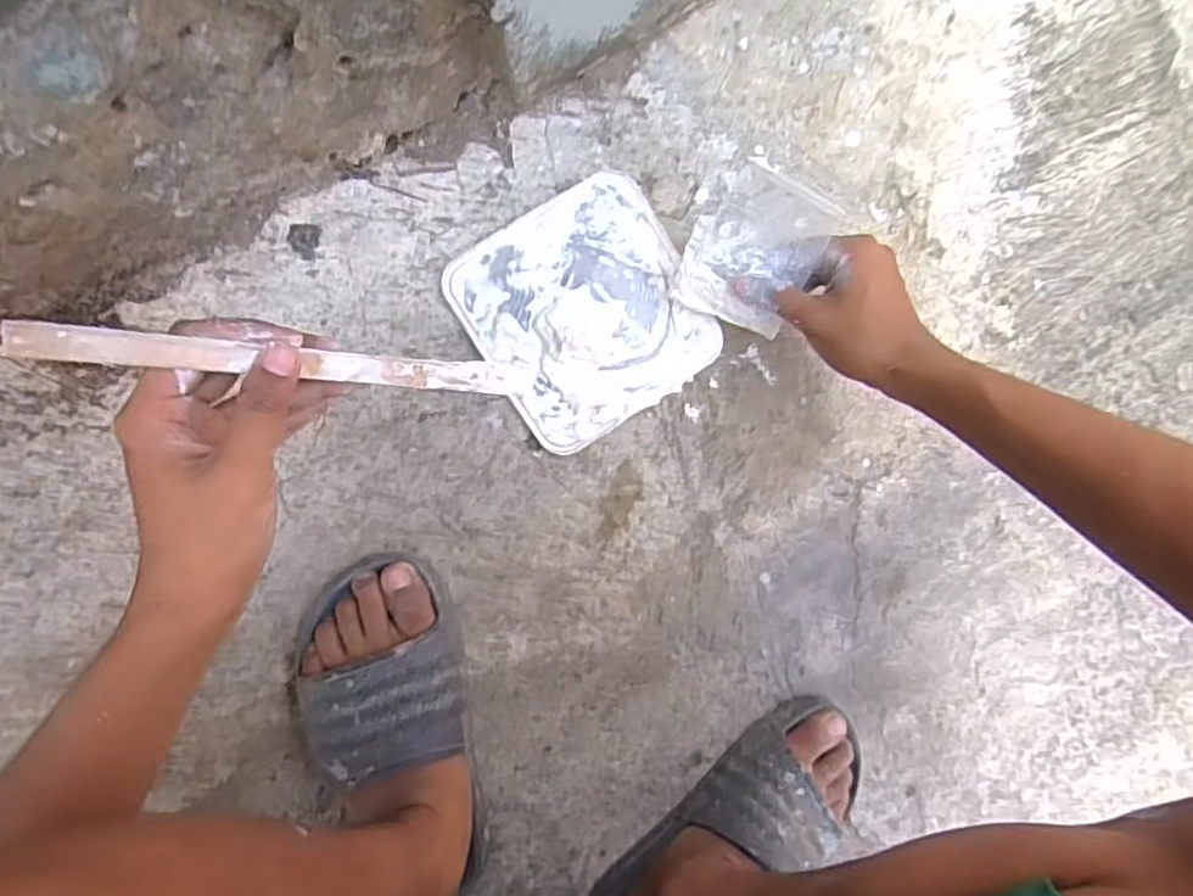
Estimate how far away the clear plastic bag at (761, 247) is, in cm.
47.8
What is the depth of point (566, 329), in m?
0.507
